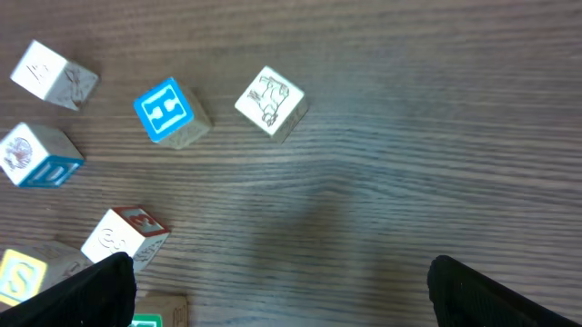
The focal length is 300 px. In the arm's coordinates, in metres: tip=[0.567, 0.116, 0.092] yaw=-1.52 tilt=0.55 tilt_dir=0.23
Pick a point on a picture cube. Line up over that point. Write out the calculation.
Picture cube: pixel (59, 81)
Spot straight below the gripper: (304, 234)
Offset right in the image ≈ -0.160 m
Offset up in the image ≈ 0.097 m
Image right, in the arm's axes = (cos(yaw), sin(yaw)) = (cos(-1.52), sin(-1.52)) = (0.051, -0.999)
Image up, in the arm's axes = (-sin(yaw), cos(yaw)) = (0.999, 0.051)
Move = offset right · image right + offset up · image up = -0.160 · (0.051, -0.999) + 0.097 · (0.999, 0.051) = (0.089, 0.165) m
Goal = tip + move = (0.567, 0.116) + (0.089, 0.165) = (0.656, 0.281) m
Length of the move = √(0.089² + 0.165²) = 0.187 m
Lined up to begin with (within 0.02 m)? 0.187 ≥ 0.02, so no
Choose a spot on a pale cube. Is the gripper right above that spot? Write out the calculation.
Pale cube: pixel (130, 232)
Spot straight below the gripper: (304, 234)
Offset right in the image ≈ -0.099 m
Offset up in the image ≈ 0.001 m
Image right, in the arm's axes = (cos(yaw), sin(yaw)) = (cos(-1.52), sin(-1.52)) = (0.051, -0.999)
Image up, in the arm's axes = (-sin(yaw), cos(yaw)) = (0.999, 0.051)
Move = offset right · image right + offset up · image up = -0.099 · (0.051, -0.999) + 0.001 · (0.999, 0.051) = (-0.004, 0.099) m
Goal = tip + move = (0.567, 0.116) + (-0.004, 0.099) = (0.563, 0.215) m
Length of the move = √((-0.004)² + 0.099²) = 0.099 m
Lined up (within 0.02 m)? 0.099 ≥ 0.02, so no
